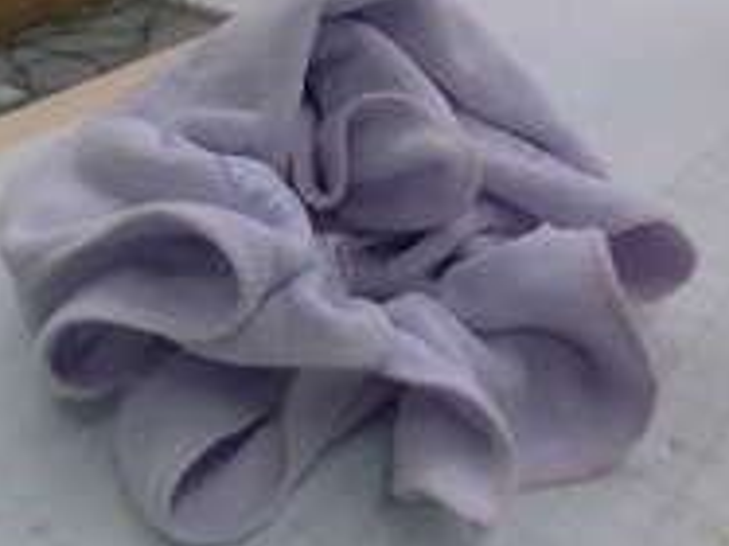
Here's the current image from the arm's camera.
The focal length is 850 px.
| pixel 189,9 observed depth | 2393 mm |
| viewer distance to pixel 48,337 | 219 mm |
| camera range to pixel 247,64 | 261 mm |
